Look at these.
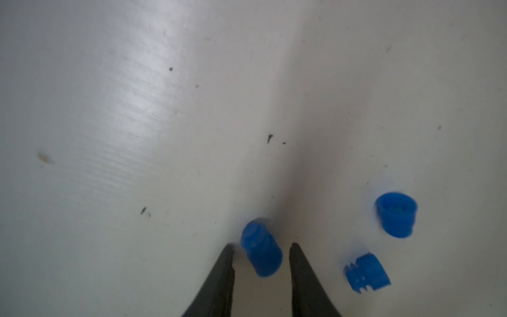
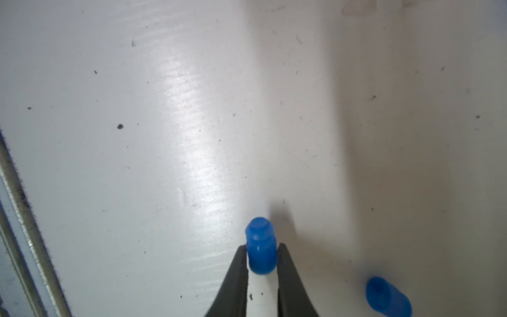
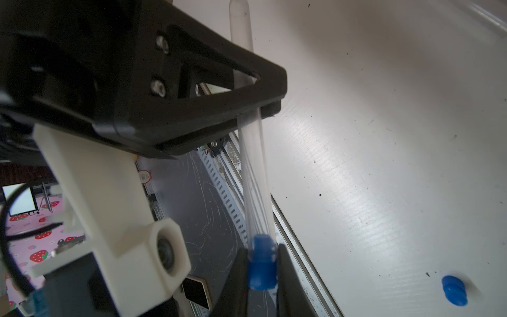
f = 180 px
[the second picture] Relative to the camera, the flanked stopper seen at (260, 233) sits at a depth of 8.7 centimetres.
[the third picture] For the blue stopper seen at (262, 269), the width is 1.3 centimetres.
